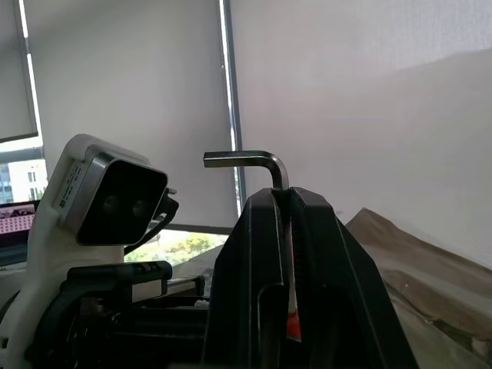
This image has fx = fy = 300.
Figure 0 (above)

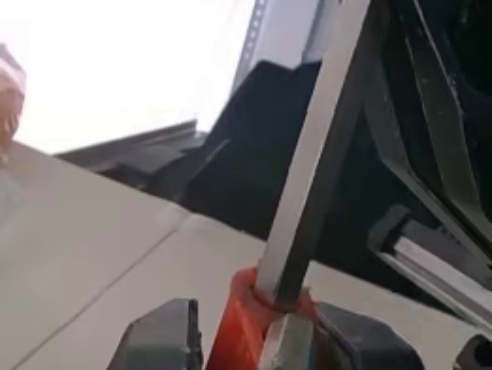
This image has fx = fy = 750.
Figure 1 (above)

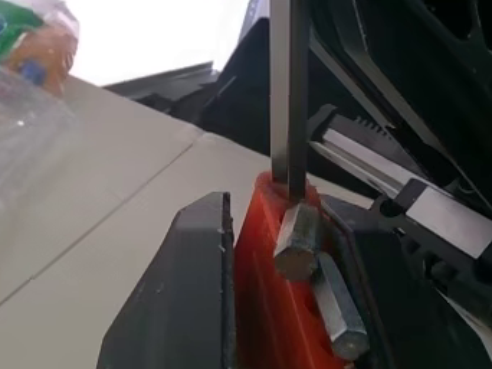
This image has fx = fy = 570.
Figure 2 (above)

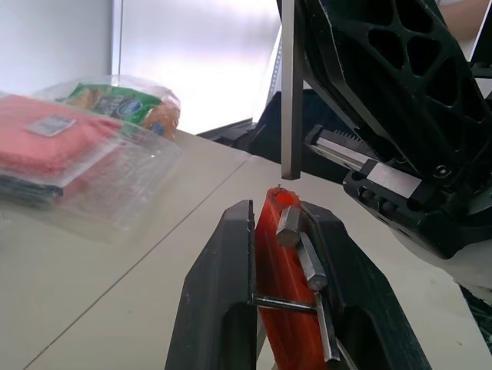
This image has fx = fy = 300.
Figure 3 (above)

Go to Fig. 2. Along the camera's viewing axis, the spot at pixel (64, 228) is 429 mm out.
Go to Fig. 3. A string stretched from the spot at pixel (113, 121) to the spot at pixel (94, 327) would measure 325 mm.
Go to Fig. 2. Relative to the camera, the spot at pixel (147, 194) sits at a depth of 518 mm.
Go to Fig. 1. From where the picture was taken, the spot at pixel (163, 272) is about 575 mm away.
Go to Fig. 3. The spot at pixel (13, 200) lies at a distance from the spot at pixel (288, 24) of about 403 mm.
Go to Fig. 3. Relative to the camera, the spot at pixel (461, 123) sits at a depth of 76 mm.
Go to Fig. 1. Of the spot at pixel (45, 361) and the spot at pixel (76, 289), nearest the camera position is the spot at pixel (45, 361).
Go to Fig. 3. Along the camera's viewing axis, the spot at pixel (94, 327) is 254 mm out.
